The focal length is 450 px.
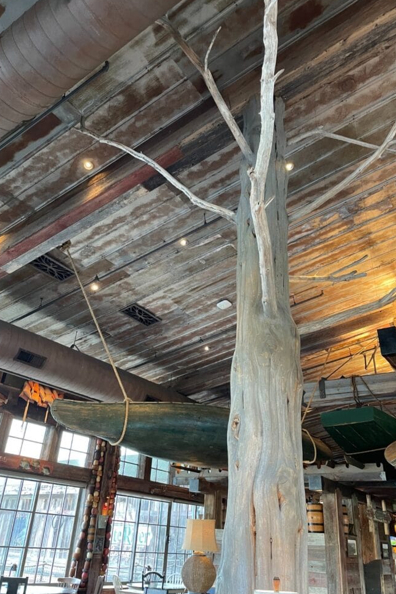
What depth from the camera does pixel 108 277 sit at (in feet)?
15.8

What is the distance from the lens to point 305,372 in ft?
25.5

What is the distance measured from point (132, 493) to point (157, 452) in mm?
5820

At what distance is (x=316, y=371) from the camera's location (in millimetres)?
7824

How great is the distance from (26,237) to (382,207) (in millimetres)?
3307

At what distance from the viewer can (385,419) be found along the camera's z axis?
4922 mm

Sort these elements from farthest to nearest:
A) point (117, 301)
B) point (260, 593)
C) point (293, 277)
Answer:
point (117, 301) → point (293, 277) → point (260, 593)

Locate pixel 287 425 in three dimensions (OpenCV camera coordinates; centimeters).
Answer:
(37, 54, 187)

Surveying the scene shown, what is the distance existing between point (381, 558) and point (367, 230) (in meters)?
8.41

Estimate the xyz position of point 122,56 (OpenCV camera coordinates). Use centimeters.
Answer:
(-50, -159, 295)

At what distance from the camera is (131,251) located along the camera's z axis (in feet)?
14.8

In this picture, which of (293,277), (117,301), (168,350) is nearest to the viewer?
(293,277)

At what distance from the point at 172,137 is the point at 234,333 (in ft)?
10.6

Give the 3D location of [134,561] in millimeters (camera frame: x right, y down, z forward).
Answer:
(-1184, 4934, 8354)

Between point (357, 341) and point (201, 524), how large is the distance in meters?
3.53

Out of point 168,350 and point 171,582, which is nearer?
point 168,350

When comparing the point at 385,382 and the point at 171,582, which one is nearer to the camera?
the point at 385,382

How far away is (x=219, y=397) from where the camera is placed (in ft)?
26.4

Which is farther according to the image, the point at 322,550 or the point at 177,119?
the point at 322,550

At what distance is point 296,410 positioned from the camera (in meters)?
1.96

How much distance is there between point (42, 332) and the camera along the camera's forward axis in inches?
219

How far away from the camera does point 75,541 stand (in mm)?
7189

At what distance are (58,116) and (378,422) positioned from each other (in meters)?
4.26
